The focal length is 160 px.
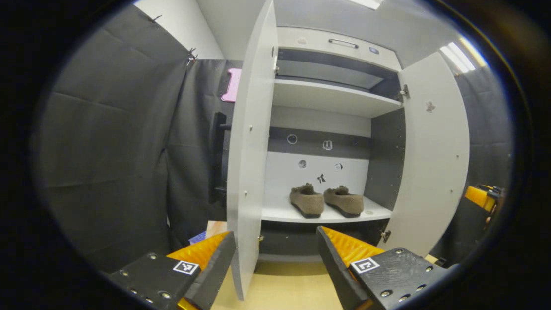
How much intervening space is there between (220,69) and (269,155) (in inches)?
35.87

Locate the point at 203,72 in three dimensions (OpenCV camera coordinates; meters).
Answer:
(-0.572, -0.741, 1.003)

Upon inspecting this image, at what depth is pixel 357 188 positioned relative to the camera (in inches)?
28.10

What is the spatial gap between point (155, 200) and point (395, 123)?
1379 mm

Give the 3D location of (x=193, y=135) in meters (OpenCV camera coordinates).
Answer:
(-0.564, -0.154, 0.981)

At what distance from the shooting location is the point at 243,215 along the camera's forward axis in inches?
8.23

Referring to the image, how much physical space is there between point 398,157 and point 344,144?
0.290 meters

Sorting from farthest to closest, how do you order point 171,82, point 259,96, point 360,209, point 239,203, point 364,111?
point 171,82, point 364,111, point 360,209, point 259,96, point 239,203

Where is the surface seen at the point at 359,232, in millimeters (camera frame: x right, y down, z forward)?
(429, 452, 635)

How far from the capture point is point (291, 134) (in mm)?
735

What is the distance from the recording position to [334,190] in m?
0.555

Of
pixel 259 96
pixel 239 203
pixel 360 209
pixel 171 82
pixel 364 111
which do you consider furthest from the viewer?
pixel 171 82

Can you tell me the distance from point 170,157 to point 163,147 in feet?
0.351

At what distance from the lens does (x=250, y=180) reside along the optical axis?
24.1cm

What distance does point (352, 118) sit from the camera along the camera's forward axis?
0.717 metres

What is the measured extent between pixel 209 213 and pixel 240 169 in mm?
1005

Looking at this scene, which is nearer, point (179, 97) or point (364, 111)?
point (364, 111)

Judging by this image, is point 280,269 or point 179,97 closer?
point 280,269

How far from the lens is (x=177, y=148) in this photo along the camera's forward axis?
96.3 cm

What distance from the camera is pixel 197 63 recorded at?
0.998 meters

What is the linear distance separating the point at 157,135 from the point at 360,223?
132.3cm

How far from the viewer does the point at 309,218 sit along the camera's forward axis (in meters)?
0.451
